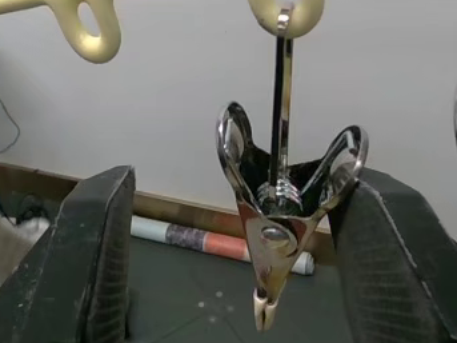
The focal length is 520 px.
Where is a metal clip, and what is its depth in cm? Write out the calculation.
Location: (284, 199)
Opposite edges: (218, 136), (335, 204)
Size in pixels = √((335 − 218)² + (204 − 136)²) = 135 px
Physical size ≈ 2.5 cm
Distance from the camera = focal length × physical size / size in pixels = 520 × 2.5 / 135 = 9.6 cm
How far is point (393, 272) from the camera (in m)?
0.07
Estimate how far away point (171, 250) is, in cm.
107.9
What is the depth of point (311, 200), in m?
0.09
